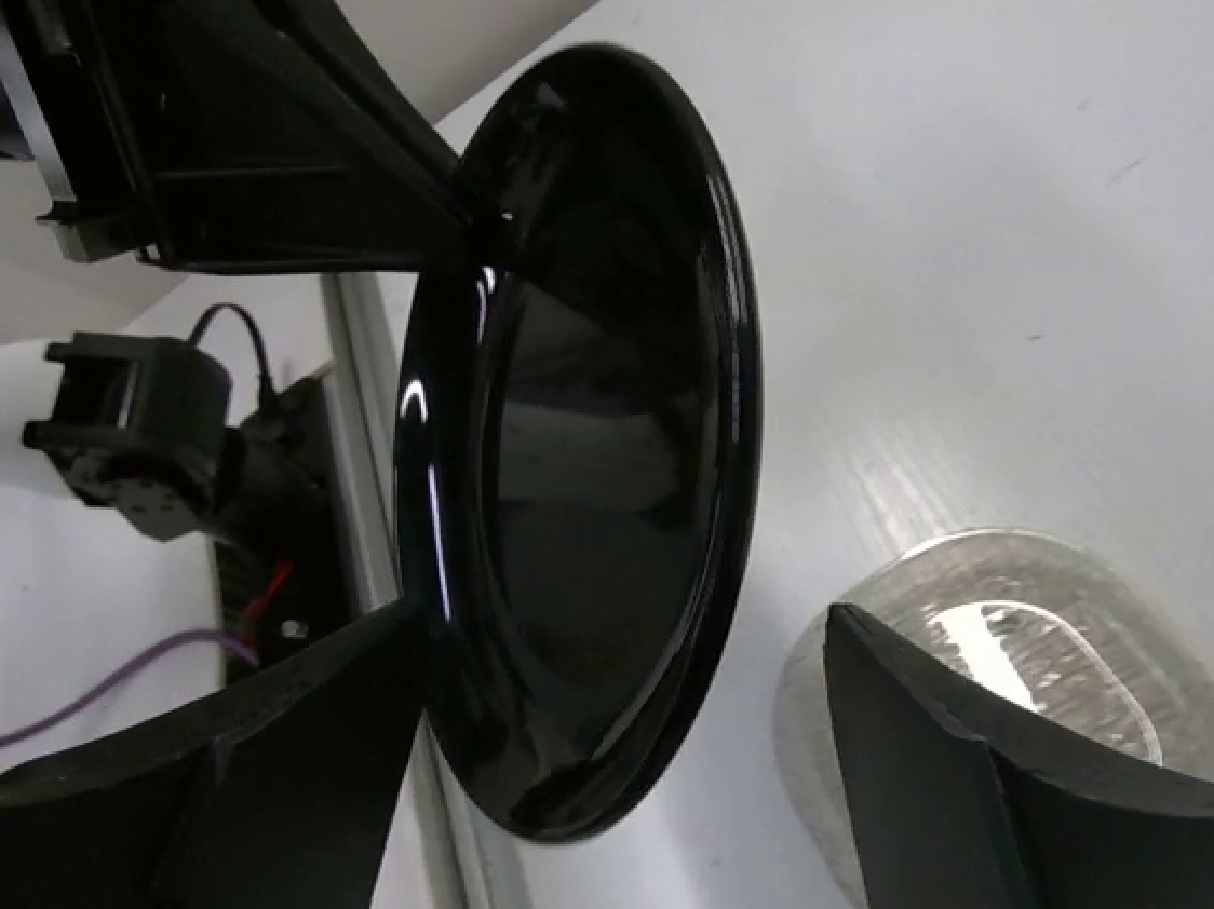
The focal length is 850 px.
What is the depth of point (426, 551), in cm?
20.8
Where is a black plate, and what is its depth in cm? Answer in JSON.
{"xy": [582, 398], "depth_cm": 17.4}
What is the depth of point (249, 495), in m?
0.462
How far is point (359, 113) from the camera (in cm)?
19.8
